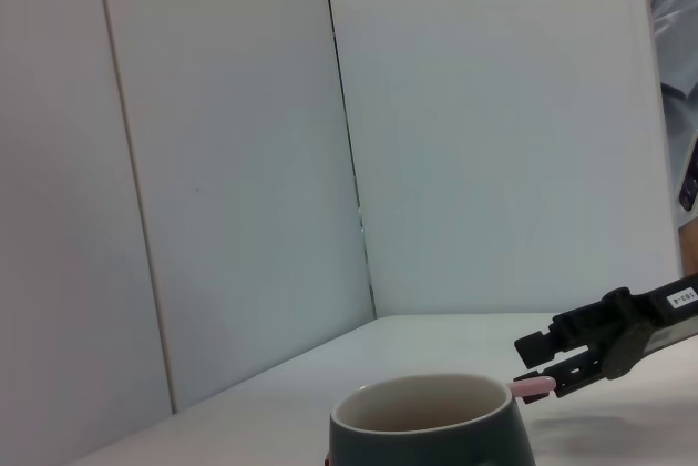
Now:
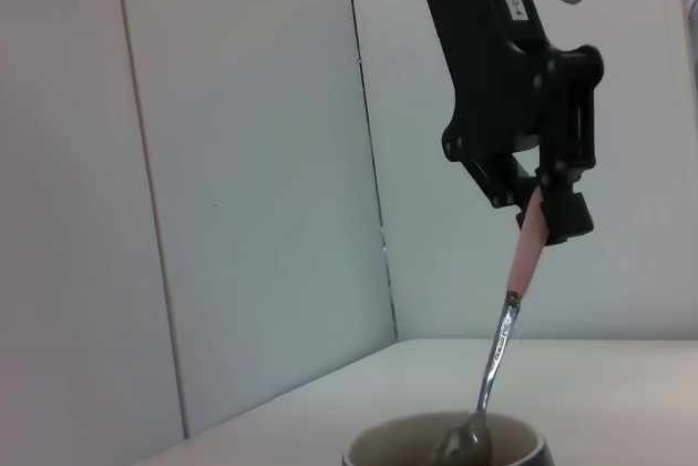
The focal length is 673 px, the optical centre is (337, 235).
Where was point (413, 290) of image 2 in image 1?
[391, 268]
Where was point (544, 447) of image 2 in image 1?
[512, 401]
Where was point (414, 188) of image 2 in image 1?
[391, 169]
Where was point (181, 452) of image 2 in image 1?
[171, 425]
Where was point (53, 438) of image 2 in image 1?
[49, 414]
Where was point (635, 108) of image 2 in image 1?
[600, 90]
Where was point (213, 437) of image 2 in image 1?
[201, 411]
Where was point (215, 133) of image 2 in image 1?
[197, 118]
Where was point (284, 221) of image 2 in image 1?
[265, 203]
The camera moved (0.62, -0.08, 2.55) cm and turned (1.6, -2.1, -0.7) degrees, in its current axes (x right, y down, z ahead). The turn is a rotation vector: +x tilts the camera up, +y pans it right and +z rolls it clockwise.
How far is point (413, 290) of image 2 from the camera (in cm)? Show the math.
Same point in image 1: (391, 268)
Lens distortion: small
Corrected for the turn = (391, 268) rotated by (-1.6, 2.1, 0.7) degrees = (416, 288)
Disparity in x = 416 - 413 = 3 px, too small to triangulate
Depth by eye ≈ 91.1 cm
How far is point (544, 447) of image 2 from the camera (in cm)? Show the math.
Same point in image 1: (512, 401)
Lens distortion: small
Corrected for the turn = (512, 401) rotated by (-1.6, 2.1, 0.7) degrees = (538, 425)
Disparity in y = 425 - 447 = -22 px
Pixels from centre = 425 - 235 = 190 px
Depth = (focal length * move down - pixels from centre * move ahead) / disparity = (673 * (-0.08) - 190 * 2.55) / (-22) = (-53.84 - 484.5) / (-22) = -538.34 / (-22) = 24.5 cm
